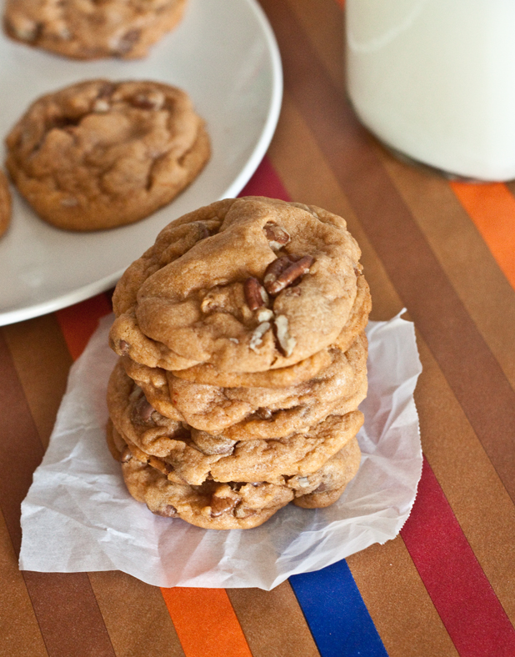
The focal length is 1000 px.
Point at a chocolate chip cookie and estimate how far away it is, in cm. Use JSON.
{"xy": [238, 287], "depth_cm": 28.2}
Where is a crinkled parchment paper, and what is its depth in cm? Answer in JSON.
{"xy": [197, 555], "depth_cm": 31.6}
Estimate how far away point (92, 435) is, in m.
0.34
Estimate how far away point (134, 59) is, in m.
0.44
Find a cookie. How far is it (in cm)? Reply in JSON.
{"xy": [226, 452], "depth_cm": 29.9}
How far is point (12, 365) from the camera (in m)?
0.36
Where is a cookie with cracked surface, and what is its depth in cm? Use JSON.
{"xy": [232, 493], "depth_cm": 30.9}
